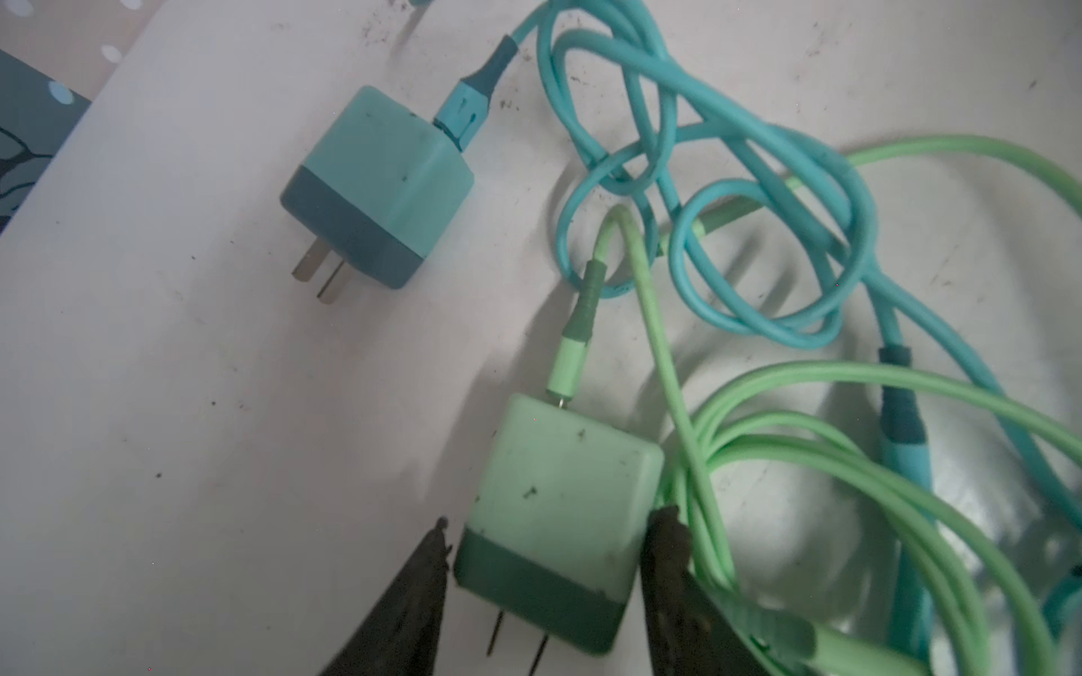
- Where is the green plug located with respect to the camera? Answer as x, y, z in centimeters, with axes x forward, y right, z up.
= (8.8, 0.5, -3.4)
